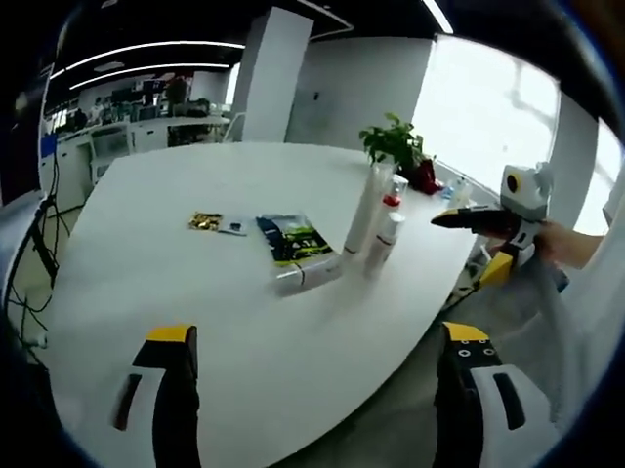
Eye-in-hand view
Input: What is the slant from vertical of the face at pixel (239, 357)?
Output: 90°
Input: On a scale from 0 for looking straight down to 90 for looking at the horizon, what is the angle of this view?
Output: 57°
